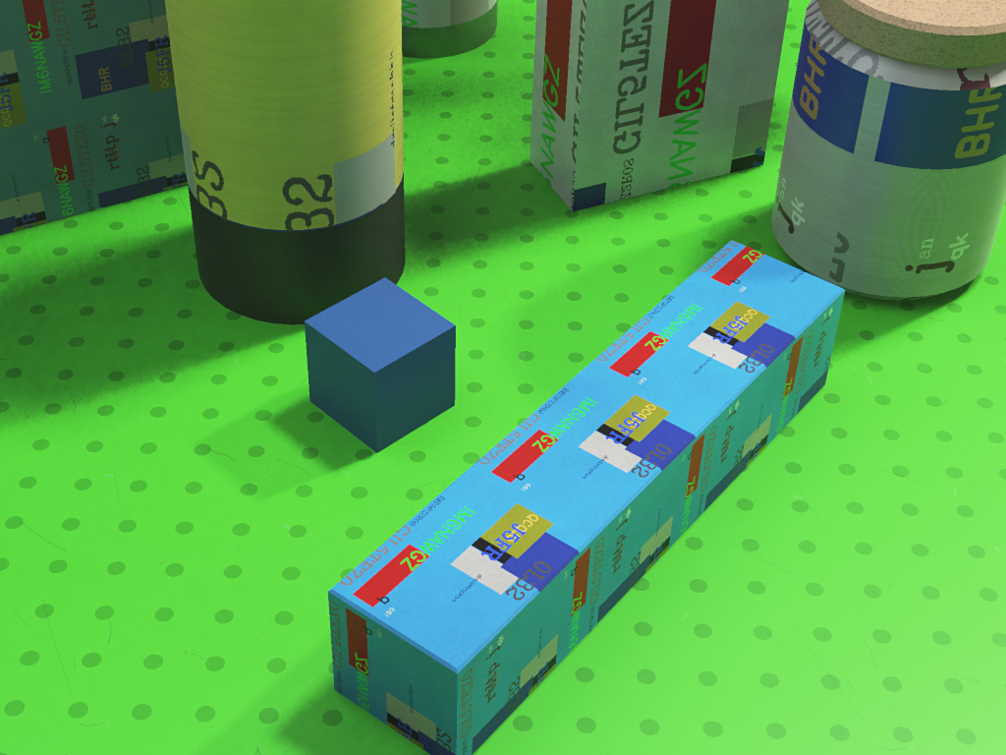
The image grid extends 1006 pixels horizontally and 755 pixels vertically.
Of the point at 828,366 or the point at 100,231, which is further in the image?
the point at 100,231

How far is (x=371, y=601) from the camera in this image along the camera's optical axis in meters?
0.41

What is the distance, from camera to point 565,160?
0.61 metres

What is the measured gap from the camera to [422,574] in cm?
41.6

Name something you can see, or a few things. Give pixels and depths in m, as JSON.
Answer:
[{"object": "box", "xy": [578, 502], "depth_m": 0.438}]

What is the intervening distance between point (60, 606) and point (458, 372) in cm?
15.5

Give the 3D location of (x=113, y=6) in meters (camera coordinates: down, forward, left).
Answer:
(-0.131, 0.562, 0.137)

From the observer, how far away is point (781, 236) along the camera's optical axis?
0.59m

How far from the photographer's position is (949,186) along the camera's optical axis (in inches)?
21.30

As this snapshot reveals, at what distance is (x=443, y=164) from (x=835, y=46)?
0.17 meters

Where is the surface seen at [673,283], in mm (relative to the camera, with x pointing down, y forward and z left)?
(-34, 584, -62)

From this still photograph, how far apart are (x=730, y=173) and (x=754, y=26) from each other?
0.07m

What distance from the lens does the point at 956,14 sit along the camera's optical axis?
1.683 feet

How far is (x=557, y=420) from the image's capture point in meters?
0.46

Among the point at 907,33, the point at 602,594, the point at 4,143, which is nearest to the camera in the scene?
the point at 602,594

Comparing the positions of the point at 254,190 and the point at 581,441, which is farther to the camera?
the point at 254,190

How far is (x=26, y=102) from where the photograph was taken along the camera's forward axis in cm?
56.7
